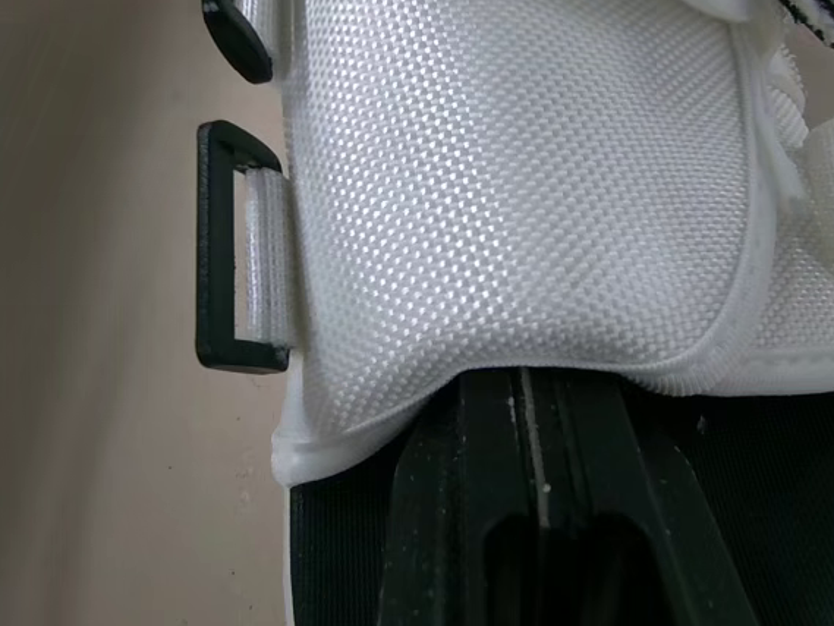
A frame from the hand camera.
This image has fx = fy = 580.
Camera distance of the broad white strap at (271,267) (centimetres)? approx. 7.8 centimetres
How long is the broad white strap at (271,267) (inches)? approx. 1.0 inches
